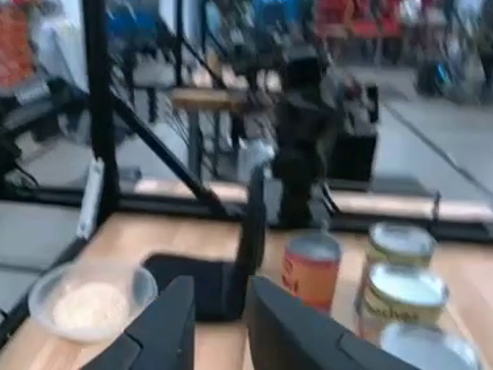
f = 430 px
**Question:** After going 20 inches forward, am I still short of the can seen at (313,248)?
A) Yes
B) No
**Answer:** B

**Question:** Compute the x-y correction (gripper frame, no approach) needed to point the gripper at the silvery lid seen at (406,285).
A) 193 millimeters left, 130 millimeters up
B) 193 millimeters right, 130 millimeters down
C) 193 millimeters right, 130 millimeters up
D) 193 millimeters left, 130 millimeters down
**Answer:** B

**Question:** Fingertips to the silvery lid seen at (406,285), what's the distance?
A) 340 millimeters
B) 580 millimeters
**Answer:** A

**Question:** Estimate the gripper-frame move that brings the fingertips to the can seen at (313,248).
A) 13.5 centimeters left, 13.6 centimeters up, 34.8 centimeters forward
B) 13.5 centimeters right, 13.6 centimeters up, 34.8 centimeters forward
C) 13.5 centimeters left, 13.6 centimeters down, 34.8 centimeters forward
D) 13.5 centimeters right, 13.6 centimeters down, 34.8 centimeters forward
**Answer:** D

